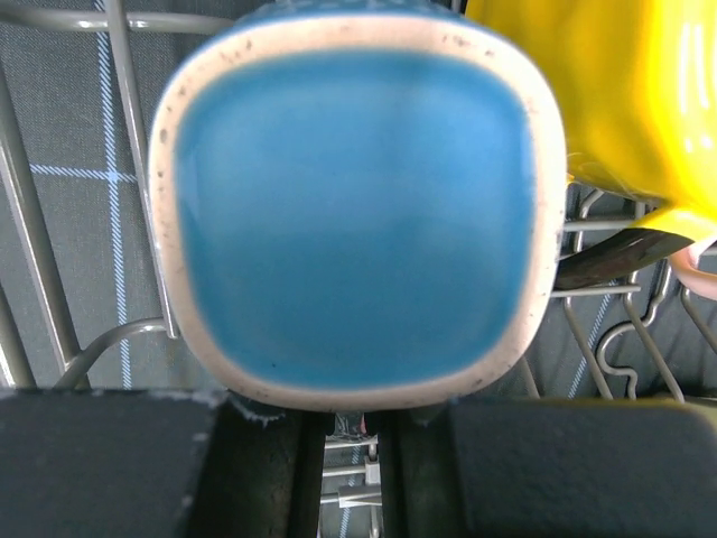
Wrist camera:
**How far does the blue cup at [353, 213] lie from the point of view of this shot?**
About 5.0 centimeters.

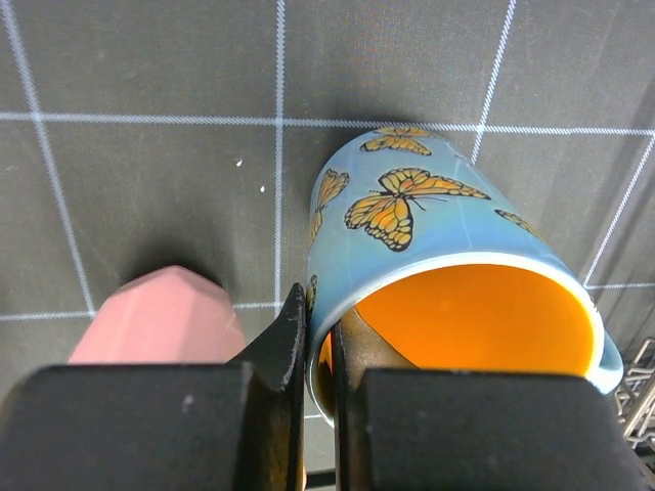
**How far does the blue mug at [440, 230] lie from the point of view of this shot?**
About 10.7 centimeters.

